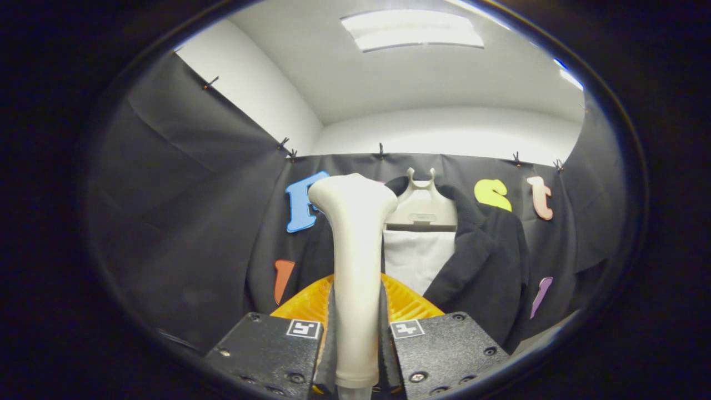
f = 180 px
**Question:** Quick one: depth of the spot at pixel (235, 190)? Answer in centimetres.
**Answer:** The depth is 66.5 cm.

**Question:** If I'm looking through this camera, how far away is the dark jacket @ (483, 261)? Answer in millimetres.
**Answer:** The depth is 180 mm.

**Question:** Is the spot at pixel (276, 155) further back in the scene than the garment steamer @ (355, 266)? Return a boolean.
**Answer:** True

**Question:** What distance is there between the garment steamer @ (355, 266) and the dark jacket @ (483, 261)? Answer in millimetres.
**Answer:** Around 182 mm.

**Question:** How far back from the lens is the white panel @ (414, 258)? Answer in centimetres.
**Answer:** About 23.1 cm.

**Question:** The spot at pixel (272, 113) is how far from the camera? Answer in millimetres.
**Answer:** That's 1262 mm.

